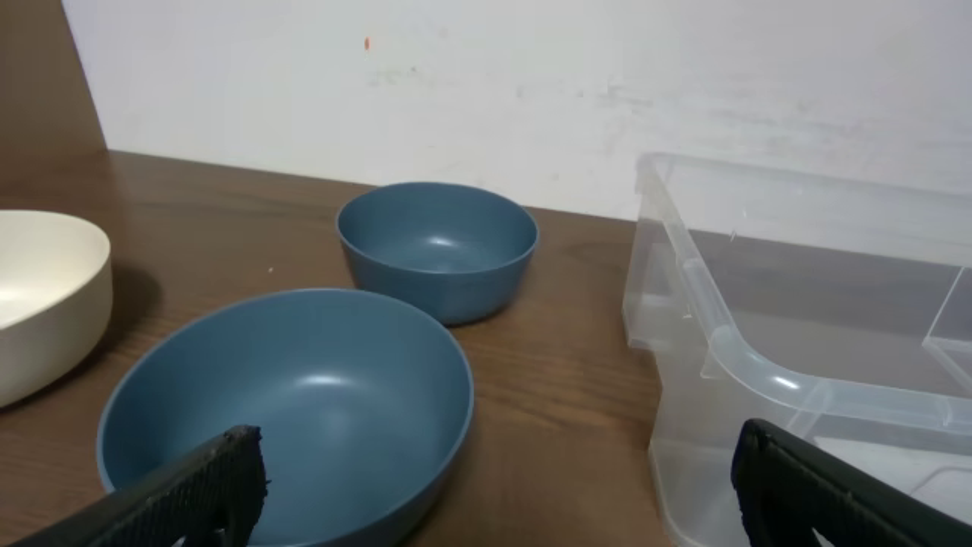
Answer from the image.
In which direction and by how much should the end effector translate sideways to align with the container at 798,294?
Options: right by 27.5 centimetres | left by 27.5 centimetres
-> right by 27.5 centimetres
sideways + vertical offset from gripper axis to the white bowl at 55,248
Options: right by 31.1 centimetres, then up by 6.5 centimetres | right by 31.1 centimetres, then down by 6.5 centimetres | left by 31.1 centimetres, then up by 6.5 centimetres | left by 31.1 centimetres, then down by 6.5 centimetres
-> left by 31.1 centimetres, then down by 6.5 centimetres
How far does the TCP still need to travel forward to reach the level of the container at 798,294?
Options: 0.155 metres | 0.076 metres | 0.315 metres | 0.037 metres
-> 0.315 metres
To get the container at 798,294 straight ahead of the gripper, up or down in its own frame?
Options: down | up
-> down
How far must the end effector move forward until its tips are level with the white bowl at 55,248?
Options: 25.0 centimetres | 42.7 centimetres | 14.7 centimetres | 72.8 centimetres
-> 25.0 centimetres
